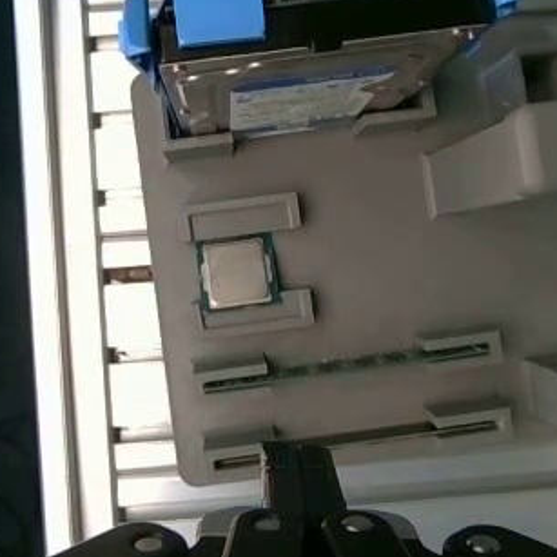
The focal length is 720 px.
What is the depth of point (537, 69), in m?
0.346
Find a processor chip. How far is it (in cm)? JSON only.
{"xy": [238, 274], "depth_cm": 34.7}
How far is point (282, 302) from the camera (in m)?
0.344
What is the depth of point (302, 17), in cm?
21.3
